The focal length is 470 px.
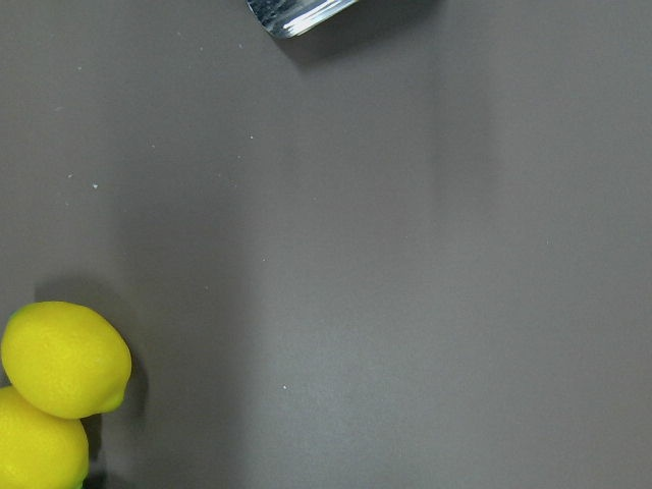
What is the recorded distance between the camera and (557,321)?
33.0 cm

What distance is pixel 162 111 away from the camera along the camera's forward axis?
1.084ft

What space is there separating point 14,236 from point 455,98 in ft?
1.083

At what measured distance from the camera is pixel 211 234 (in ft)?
1.103

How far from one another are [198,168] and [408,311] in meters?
0.180

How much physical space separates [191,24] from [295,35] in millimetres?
79

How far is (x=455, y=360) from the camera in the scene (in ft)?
1.101

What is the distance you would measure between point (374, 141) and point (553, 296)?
166 millimetres

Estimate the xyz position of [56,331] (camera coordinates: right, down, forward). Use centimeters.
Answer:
(-16.9, 5.5, 29.3)

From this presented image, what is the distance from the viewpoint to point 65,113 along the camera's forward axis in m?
0.334

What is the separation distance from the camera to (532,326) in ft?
1.087

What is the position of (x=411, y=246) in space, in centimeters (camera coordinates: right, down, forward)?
(5.9, 0.2, 33.0)

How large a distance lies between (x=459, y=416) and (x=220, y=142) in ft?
0.851

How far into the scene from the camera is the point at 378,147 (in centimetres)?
32.6

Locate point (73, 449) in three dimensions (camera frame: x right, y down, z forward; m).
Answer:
(-0.169, 0.138, 0.313)

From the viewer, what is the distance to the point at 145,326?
0.344 meters

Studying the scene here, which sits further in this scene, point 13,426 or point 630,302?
point 630,302

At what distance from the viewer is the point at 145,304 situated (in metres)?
0.343

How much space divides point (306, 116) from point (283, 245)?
0.298ft
